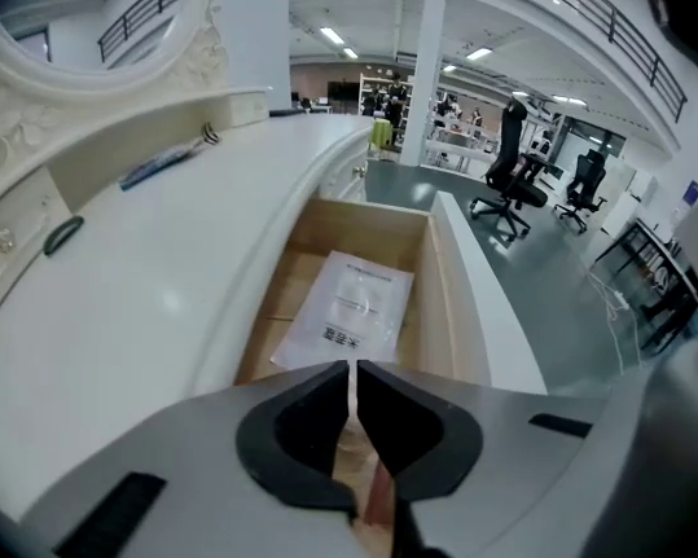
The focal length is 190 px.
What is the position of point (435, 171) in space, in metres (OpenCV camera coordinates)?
(1.248, -1.526, 2.417)

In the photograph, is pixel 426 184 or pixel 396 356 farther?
pixel 426 184

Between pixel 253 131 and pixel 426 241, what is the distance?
1.209 feet

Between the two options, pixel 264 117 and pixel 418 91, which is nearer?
pixel 264 117

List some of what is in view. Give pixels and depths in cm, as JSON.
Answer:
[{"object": "sachet", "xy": [350, 310], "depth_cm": 21.2}]

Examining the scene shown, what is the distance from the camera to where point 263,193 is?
11.5cm

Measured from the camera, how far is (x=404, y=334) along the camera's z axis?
0.652 ft

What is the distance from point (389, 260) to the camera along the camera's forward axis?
0.26m

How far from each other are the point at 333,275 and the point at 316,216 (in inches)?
3.06

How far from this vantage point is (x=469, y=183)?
88.89 inches

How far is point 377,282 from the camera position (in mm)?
234

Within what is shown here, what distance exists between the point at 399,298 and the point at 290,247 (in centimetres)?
16.4

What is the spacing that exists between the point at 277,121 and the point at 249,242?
0.51 m

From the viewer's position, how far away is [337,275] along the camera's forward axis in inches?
9.57

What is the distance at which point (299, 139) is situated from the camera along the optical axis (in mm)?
228

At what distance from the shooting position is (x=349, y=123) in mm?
358

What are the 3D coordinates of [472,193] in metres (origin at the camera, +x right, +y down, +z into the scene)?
(1.499, -1.019, 2.007)

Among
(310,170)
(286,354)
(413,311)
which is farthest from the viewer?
(413,311)
